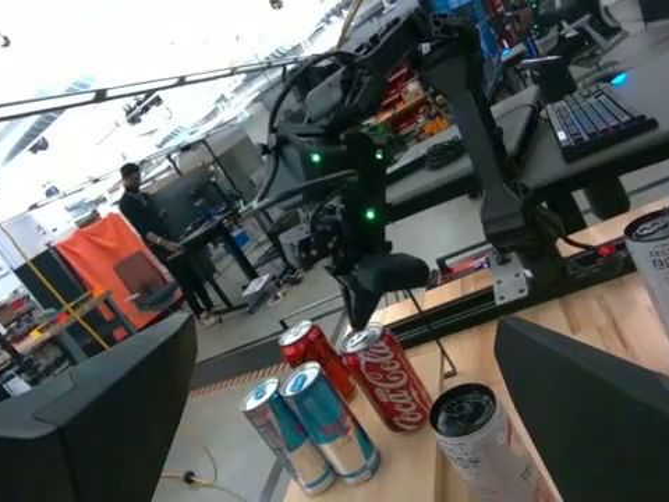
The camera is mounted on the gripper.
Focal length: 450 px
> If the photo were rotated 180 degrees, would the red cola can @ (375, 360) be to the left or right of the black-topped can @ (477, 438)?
right
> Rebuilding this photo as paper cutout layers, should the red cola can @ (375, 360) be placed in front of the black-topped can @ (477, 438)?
no
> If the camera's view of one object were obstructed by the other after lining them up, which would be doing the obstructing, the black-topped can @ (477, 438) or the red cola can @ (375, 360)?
the black-topped can
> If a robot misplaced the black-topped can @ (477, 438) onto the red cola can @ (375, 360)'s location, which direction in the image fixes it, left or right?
right
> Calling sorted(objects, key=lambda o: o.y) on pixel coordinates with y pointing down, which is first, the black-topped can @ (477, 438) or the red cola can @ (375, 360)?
the red cola can
